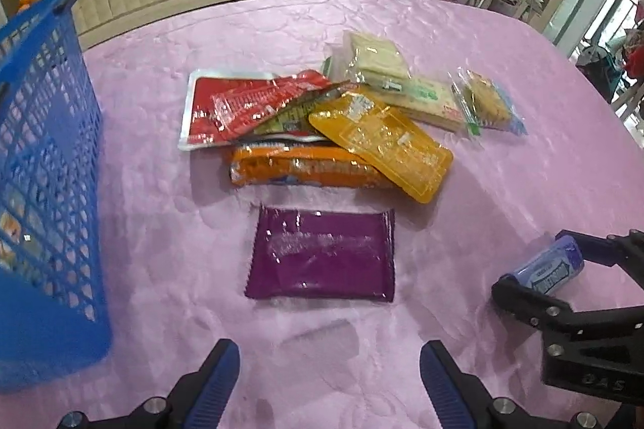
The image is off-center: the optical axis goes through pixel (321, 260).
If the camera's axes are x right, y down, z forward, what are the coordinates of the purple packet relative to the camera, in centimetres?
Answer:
-0.3, -0.1, 16.3
